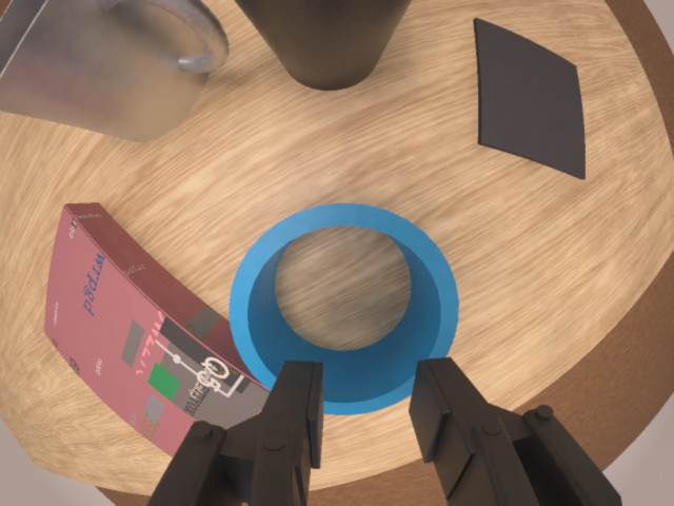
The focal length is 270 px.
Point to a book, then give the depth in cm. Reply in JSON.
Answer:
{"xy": [141, 333], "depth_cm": 11.9}

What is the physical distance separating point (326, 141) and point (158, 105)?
0.310 ft

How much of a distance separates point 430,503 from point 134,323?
2348 mm

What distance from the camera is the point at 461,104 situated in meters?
0.13

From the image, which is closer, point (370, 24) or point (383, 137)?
point (370, 24)

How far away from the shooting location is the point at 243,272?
0.10 metres

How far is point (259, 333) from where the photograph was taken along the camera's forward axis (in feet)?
0.37

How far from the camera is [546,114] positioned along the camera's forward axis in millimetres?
123

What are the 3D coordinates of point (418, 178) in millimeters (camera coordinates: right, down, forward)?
(44, -40, 137)

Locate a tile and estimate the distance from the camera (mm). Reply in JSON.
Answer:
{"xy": [529, 100], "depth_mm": 122}

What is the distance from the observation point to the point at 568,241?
141mm

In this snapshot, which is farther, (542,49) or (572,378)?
(572,378)

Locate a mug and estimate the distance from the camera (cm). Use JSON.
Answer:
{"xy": [122, 77], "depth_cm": 7.2}

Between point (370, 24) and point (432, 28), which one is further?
point (432, 28)

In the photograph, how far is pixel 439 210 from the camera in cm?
14.0

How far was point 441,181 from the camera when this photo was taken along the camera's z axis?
0.14 metres

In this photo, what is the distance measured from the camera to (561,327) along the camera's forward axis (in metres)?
0.15

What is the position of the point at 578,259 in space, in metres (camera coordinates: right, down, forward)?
(0.177, 0.005, 0.143)

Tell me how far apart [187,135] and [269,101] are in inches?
2.07

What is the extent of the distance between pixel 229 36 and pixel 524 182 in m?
0.21
